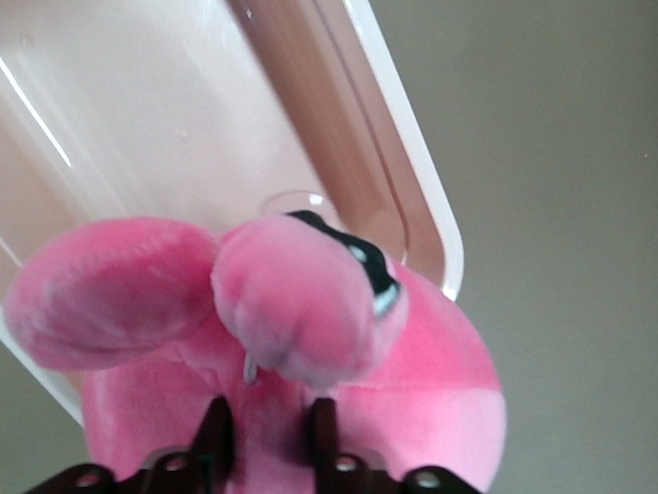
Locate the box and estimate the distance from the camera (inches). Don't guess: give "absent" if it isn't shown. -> (158, 106), 13.6 in
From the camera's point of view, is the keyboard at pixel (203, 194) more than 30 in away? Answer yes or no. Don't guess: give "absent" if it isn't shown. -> absent
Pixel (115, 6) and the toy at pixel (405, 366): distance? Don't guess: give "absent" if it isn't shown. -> 12.3 in
